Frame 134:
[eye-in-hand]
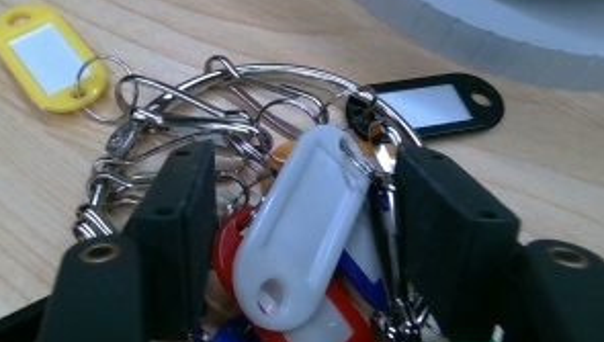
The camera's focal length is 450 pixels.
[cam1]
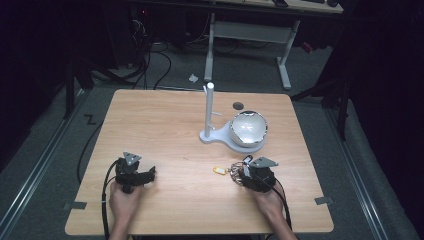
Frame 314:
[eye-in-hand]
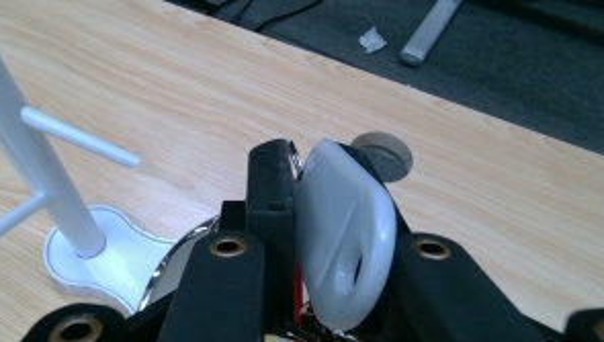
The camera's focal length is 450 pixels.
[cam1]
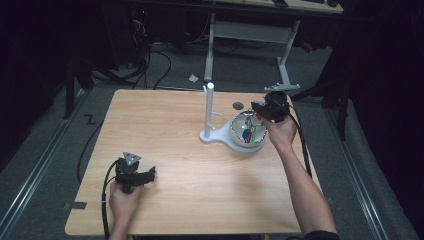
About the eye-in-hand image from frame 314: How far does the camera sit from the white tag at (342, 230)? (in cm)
8.3 centimetres.
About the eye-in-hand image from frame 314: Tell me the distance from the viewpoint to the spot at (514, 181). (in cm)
34.4 centimetres.
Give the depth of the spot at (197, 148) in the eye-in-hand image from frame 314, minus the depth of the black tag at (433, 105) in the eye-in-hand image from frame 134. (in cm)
21.4 centimetres.
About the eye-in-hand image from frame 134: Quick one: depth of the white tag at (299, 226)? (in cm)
9.3 centimetres.
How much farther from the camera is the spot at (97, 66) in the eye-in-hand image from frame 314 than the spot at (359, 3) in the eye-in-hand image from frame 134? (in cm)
24.3 centimetres.
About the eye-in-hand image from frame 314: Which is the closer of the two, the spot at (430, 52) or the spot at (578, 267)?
The spot at (578, 267).
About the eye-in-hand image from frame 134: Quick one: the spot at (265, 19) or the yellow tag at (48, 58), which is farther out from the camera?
The spot at (265, 19).
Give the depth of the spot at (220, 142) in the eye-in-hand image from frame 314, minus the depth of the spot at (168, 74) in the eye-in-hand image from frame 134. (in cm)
22.1 centimetres.
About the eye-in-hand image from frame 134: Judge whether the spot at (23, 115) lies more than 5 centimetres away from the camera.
Yes.
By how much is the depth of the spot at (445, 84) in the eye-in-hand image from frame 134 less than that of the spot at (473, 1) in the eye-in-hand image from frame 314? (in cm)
140.4 centimetres.
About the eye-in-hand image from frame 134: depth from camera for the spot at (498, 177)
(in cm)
12.7 centimetres.
